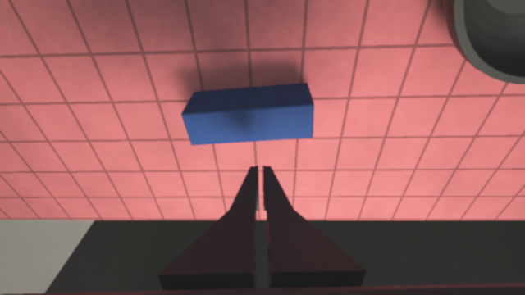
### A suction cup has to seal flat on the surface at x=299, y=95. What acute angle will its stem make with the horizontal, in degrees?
0°

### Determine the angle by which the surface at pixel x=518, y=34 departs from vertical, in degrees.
58°

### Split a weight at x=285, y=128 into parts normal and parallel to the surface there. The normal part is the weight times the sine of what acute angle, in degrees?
90°

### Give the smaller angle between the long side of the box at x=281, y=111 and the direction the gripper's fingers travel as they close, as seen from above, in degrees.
5°

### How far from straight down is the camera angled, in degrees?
37°

